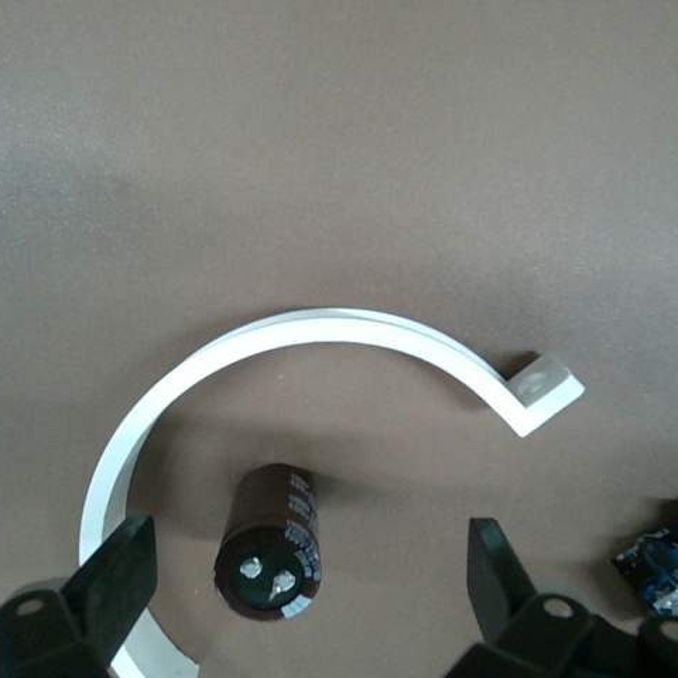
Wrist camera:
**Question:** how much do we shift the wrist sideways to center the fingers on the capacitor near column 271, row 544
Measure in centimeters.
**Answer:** left: 1.0

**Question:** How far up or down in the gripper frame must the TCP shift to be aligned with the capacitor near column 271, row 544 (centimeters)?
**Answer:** up: 0.9

